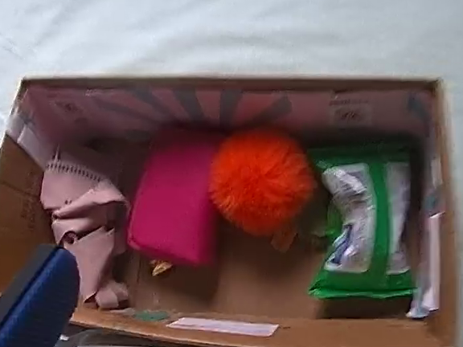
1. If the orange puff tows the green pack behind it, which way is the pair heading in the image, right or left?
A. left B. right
A
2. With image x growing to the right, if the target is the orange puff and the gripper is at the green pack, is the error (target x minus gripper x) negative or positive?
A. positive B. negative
B
